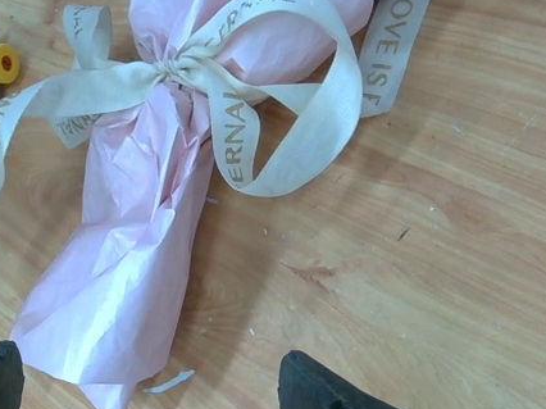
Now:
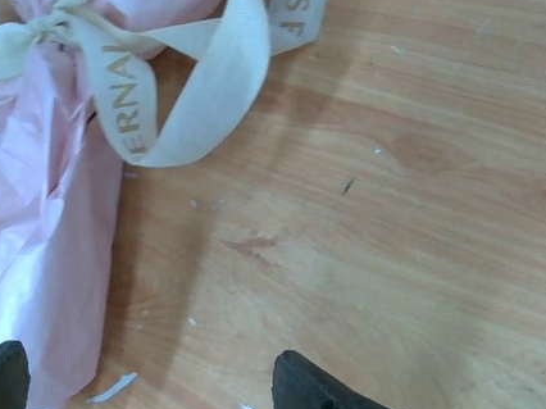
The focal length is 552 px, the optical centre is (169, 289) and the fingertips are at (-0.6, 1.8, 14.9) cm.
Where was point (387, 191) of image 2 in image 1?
[436, 242]
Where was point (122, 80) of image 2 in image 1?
[235, 121]
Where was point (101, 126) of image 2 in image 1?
[214, 155]
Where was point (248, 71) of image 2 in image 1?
[337, 129]
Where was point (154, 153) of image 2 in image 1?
[254, 183]
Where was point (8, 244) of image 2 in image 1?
[115, 241]
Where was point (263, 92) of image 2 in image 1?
[345, 147]
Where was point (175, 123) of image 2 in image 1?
[274, 162]
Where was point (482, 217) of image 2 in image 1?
[514, 273]
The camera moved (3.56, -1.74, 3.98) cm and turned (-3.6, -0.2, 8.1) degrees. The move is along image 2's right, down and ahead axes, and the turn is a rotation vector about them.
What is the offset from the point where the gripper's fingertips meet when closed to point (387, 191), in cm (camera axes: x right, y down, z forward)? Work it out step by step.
Match in image 1: (436, 242)
Lens distortion: small
Without the rotation = (436, 242) rotated by (3.6, 0.2, -8.1) degrees = (429, 169)
Shift in x = 429 - 387 = 42 px
Pixels from centre = 429 - 169 = 260 px
Depth = (focal length * move right - pixels from centre * move ahead) / shift = (552 * 3.56 - 260 * 3.98) / 42 = (1965.12 - 1034.8) / 42 = 930.32 / 42 = 22.2 cm
Right of the camera = (x - centre x) * depth / focal length = (387 - 169) * 22.2 / 552 = 8.8 cm
Down from the camera = (y - centre y) * depth / focal length = (191 - 289) * 22.2 / 552 = -3.9 cm
From the fingertips = (right, down, depth) - fingertips = (8.8, -3.9, 22.2) - (-0.6, 1.8, 14.9) = (9.4, -5.7, 7.3) cm
Between the fingers? no
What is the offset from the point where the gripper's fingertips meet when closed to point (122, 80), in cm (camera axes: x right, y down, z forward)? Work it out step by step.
Match in image 1: (235, 121)
Lens distortion: small
Without the rotation = (235, 121) rotated by (3.6, 0.2, -8.1) degrees = (211, 74)
Shift in x = 211 - 122 = 89 px
Pixels from centre = 211 - 169 = 42 px
Depth = (focal length * move right - pixels from centre * move ahead) / shift = (552 * 3.56 - 42 * 3.98) / 89 = (1965.12 - 167.16) / 89 = 1797.96 / 89 = 20.2 cm
Right of the camera = (x - centre x) * depth / focal length = (122 - 169) * 20.2 / 552 = -1.7 cm
Down from the camera = (y - centre y) * depth / focal length = (80 - 289) * 20.2 / 552 = -7.6 cm
From the fingertips = (right, down, depth) - fingertips = (-1.7, -7.6, 20.2) - (-0.6, 1.8, 14.9) = (-1.1, -9.4, 5.3) cm
Between the fingers? no
